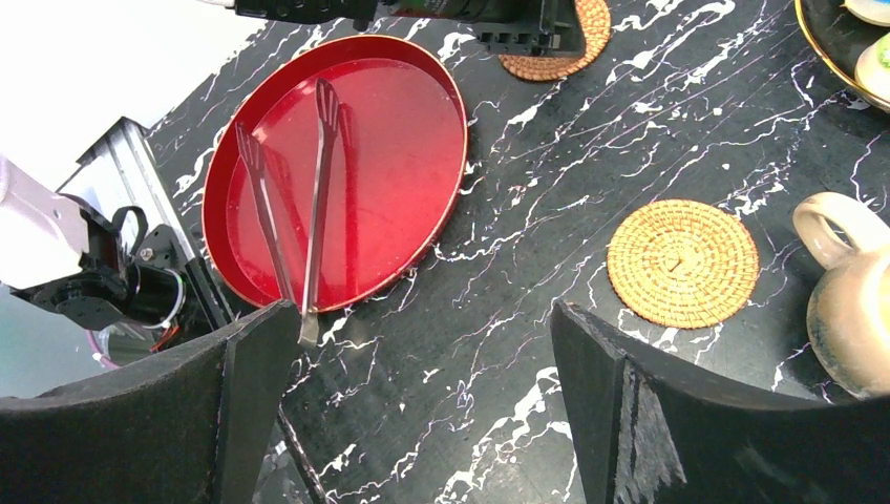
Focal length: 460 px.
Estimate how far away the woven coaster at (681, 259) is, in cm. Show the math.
Real size ≈ 9.6 cm
Opposite edges: (662, 325), (702, 204)
Size in pixels = √((702 − 662)² + (325 − 204)²) = 127 px
Depth = focal length × real size / size in pixels = 460 × 9.6 / 127 = 34.8 cm
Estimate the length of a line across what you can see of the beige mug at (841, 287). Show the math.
Real size ≈ 10.5 cm
Opposite edges: (841, 194), (841, 385)
Size in pixels = 385 − 194 = 191 px
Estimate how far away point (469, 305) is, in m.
0.38
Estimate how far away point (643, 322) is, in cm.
33.1
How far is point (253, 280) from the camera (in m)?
0.46
